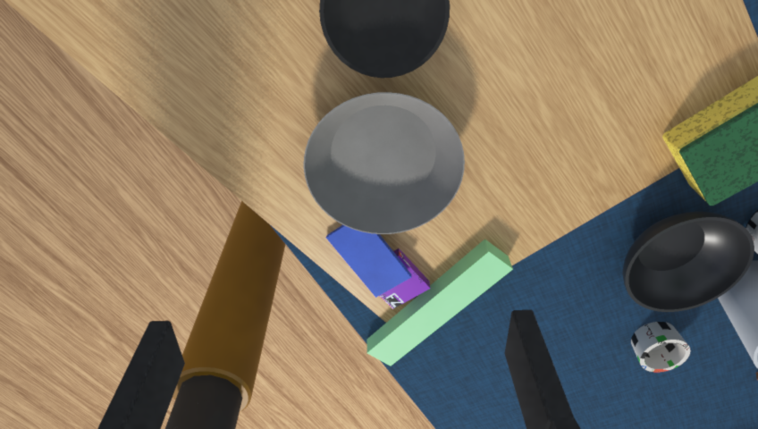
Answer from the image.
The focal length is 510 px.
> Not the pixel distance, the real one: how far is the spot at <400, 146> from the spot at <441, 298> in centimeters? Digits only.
16.6
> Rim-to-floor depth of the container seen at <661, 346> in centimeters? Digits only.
2.4
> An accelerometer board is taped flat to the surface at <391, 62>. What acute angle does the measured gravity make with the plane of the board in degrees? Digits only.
48
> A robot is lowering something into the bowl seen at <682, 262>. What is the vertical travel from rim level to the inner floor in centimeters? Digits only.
3.1
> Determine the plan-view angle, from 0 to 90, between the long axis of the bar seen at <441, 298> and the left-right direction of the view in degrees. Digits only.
50
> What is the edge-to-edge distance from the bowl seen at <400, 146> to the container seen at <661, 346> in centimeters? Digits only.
29.0
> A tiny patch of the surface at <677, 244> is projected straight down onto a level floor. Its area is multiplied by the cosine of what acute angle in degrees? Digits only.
0
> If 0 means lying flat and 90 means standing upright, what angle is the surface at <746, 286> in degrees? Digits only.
82
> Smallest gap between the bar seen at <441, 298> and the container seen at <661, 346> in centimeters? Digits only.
18.7
